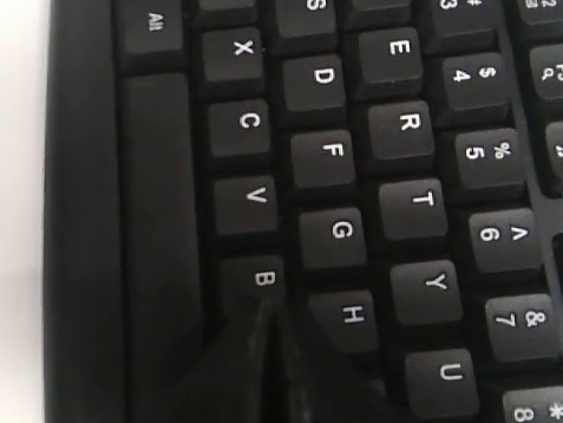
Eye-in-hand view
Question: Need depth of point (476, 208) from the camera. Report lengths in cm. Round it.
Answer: I'd estimate 14 centimeters.

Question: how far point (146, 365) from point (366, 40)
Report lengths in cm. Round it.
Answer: approx 9 centimeters

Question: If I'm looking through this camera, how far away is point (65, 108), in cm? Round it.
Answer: 15 centimeters, roughly.

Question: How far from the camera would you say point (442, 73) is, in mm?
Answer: It's about 143 millimeters away.

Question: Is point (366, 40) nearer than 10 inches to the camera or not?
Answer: Yes.

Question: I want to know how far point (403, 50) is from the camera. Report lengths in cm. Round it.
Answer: It's 14 centimeters away.

